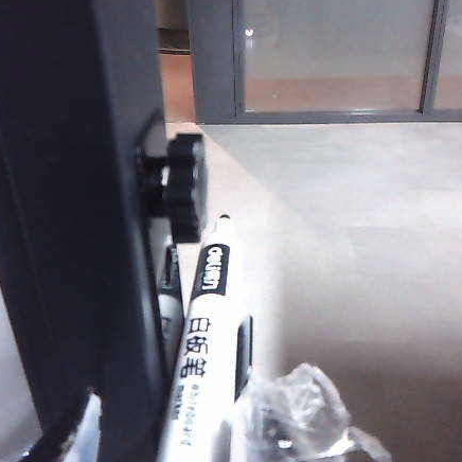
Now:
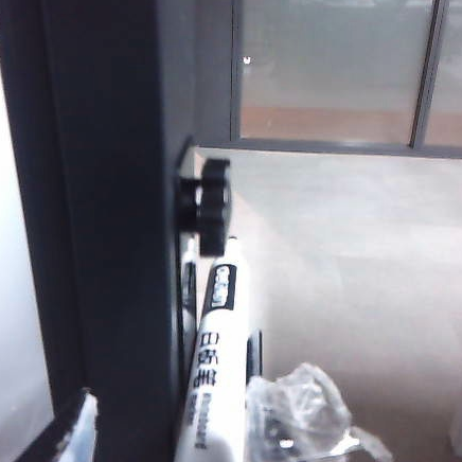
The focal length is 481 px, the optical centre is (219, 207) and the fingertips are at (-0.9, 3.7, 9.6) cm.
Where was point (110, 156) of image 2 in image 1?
[54, 138]
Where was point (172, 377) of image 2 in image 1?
[149, 369]
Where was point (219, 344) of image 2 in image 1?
[209, 331]
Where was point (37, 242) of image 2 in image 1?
out of view
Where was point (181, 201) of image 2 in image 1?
[146, 183]
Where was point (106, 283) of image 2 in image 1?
[68, 274]
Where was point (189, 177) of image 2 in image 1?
[155, 156]
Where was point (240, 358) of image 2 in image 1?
[230, 347]
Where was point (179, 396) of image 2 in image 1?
[163, 388]
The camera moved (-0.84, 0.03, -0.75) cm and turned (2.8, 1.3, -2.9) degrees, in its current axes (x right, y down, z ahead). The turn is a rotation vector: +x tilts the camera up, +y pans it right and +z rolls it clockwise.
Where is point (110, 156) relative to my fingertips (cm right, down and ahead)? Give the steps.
Match in image 1: (54, 138)
Lens distortion: small
Corrected for the turn = (54, 138) rotated by (-2.8, -1.3, 2.9) degrees = (46, 153)
Disparity in x = 46 - 110 = -64 px
Pixels from centre = 46 - 219 = -173 px
Depth = (focal length * move right - pixels from centre * move ahead) / disparity = (481 * (-0.84) - (-173) * (-0.75)) / (-64) = (-404.04 - 129.75) / (-64) = -533.79 / (-64) = 8.3 cm
Right of the camera = (x - centre x) * depth / focal length = (110 - 219) * 8.3 / 481 = -1.9 cm
Down from the camera = (y - centre y) * depth / focal length = (156 - 207) * 8.3 / 481 = -0.9 cm
Offset = (right, down, depth) - fingertips = (-1.9, -0.9, 8.3) - (-0.9, 3.7, 9.6) = (-1.0, -4.6, -1.3) cm
Between the fingers? no
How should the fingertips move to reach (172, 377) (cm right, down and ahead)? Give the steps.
Match in image 1: (149, 369)
Lens distortion: small
Corrected for the turn = (149, 369) rotated by (-2.8, -1.3, 2.9) degrees = (128, 392)
Disparity in x = 128 - 172 = -44 px
Pixels from centre = 128 - 219 = -91 px
Depth = (focal length * move right - pixels from centre * move ahead) / disparity = (481 * (-0.84) - (-91) * (-0.75)) / (-44) = (-404.04 - 68.25) / (-44) = -472.29 / (-44) = 10.7 cm
Right of the camera = (x - centre x) * depth / focal length = (172 - 219) * 10.7 / 481 = -1.0 cm
Down from the camera = (y - centre y) * depth / focal length = (377 - 207) * 10.7 / 481 = 3.8 cm
Offset = (right, down, depth) - fingertips = (-1.0, 3.8, 10.7) - (-0.9, 3.7, 9.6) = (-0.1, 0.1, 1.1) cm
Between the fingers? maybe
